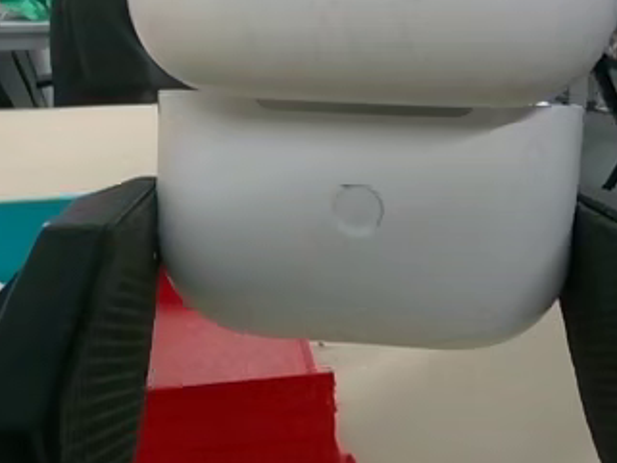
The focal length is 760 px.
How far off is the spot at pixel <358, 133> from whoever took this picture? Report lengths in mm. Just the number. 84
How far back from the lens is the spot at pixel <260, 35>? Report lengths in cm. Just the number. 7.7
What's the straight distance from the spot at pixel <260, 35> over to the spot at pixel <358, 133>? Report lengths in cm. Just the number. 1.6
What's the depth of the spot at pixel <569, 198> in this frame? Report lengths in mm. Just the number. 86
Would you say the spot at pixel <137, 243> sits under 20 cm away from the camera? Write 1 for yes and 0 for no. 1
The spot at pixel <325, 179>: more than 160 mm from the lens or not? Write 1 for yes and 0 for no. 0
